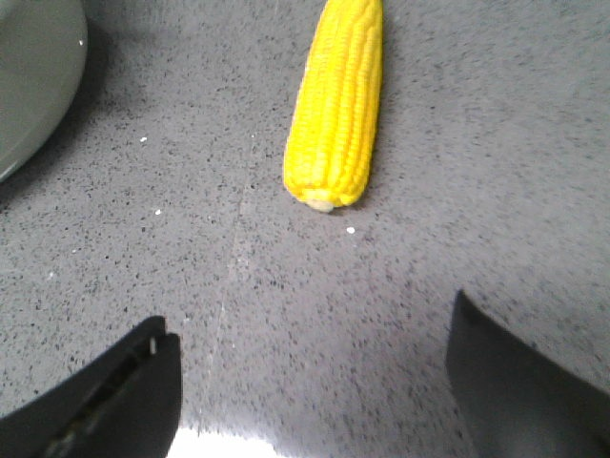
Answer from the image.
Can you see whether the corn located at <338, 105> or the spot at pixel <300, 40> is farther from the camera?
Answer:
spot at pixel <300, 40>
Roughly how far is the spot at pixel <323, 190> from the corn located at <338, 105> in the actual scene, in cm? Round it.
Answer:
5
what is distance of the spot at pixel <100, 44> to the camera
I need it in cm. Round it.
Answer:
37
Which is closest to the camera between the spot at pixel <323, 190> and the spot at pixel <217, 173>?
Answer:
spot at pixel <323, 190>
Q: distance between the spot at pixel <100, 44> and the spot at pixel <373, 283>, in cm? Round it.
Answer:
28
